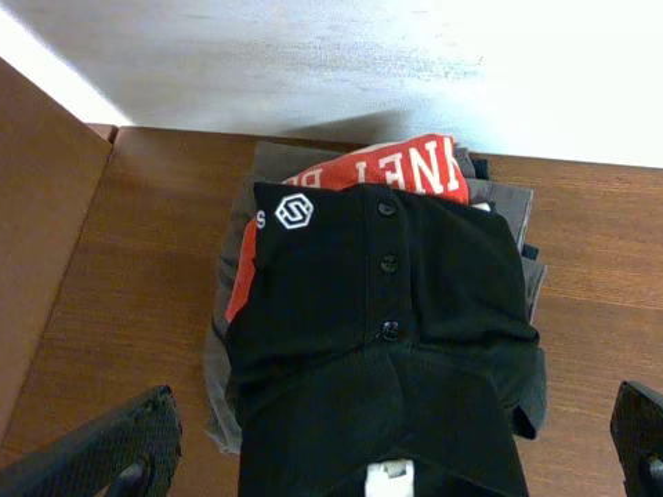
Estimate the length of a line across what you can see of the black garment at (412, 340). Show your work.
Actual size ≈ 19.9 cm
Edge pixels: (227, 339), (536, 341)
Apparent size = sqrt((536 - 227)^2 + (341 - 339)^2) = 309 px
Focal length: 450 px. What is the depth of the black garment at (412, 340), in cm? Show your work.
Depth = focal length * actual size / apparent size = 450 * 19.9 / 309 = 29.0 cm
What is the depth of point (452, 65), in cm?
35.9
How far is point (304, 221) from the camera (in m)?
0.288
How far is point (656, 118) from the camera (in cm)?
38.8
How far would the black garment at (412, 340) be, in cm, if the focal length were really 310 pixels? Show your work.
Depth = focal length * actual size / apparent size = 310 * 19.9 / 309 = 20.0 cm
